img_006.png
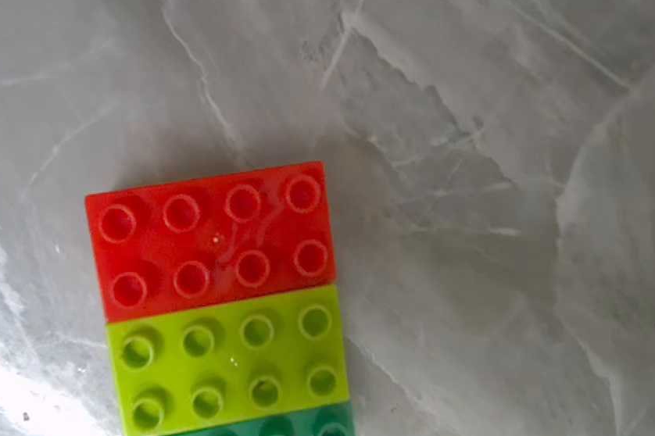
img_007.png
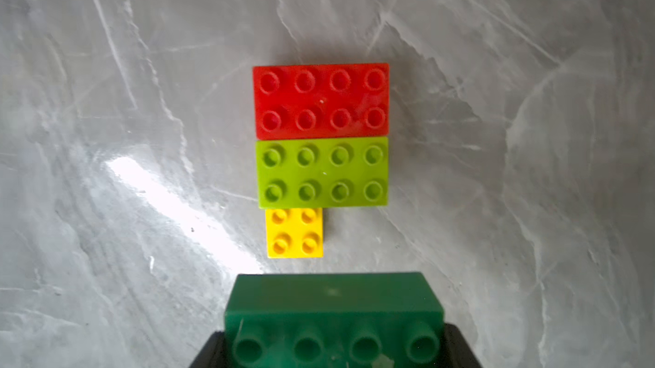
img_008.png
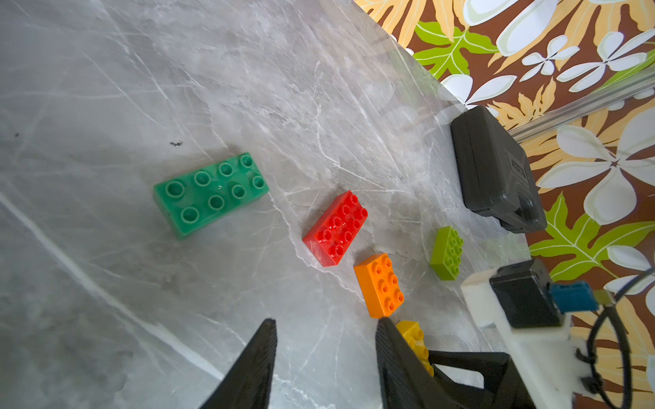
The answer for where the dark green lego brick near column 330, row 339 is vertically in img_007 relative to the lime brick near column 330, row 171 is down.
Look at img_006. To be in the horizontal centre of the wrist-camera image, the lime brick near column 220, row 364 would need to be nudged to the right.
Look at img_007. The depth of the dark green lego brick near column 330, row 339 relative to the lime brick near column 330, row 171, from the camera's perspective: closer.
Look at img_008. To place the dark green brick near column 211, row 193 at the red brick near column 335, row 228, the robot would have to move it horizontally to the right in the image.
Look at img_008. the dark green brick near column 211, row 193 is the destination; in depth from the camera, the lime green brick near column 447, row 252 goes closer
